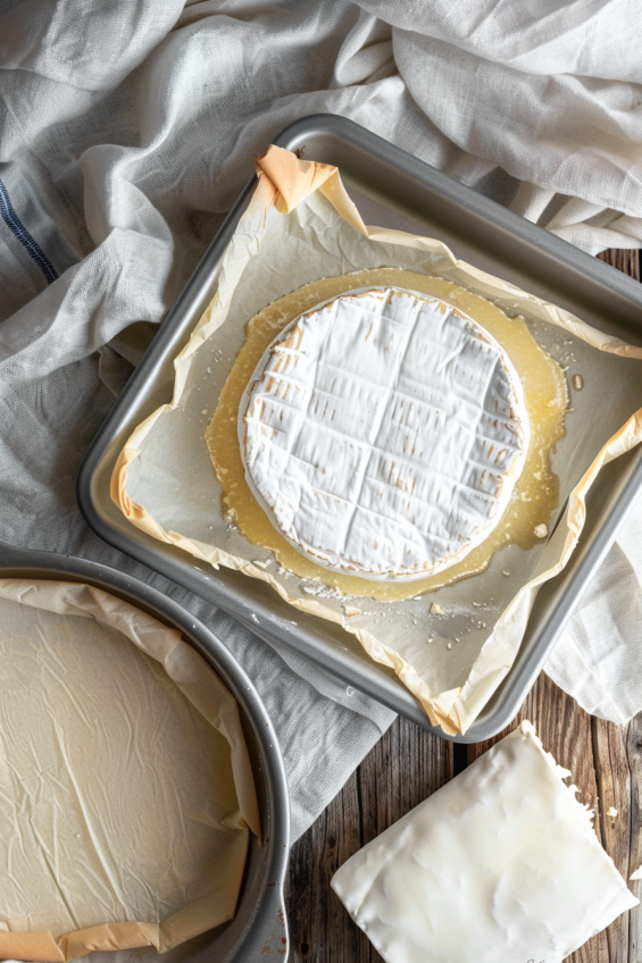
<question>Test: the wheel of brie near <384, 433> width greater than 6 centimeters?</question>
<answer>Yep.</answer>
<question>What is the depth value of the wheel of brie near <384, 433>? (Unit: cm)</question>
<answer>Depth: 51.2 centimeters.</answer>
